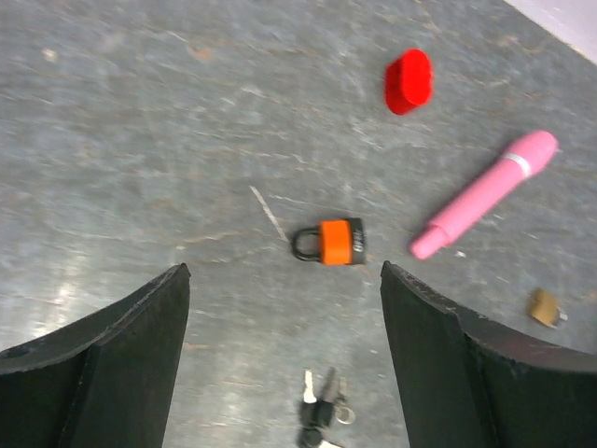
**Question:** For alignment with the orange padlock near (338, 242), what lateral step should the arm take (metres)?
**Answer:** Right 0.046 m

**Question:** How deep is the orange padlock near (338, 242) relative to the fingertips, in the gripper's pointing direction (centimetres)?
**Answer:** 15.1 cm

